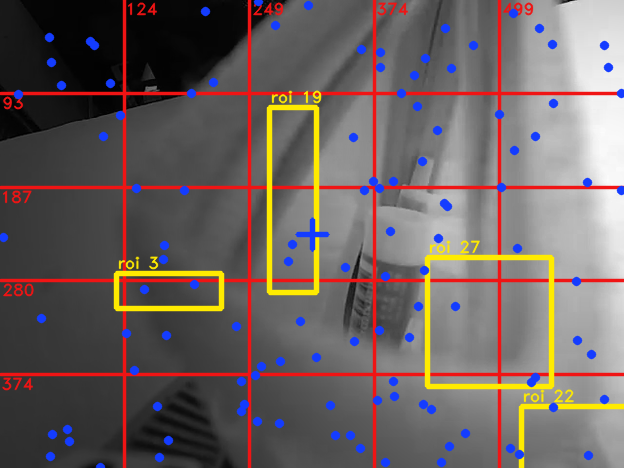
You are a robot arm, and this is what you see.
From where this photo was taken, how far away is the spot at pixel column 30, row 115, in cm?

89.3

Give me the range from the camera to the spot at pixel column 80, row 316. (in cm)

29.5

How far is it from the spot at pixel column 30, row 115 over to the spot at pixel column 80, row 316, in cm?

78.5

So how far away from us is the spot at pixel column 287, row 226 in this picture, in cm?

32.3

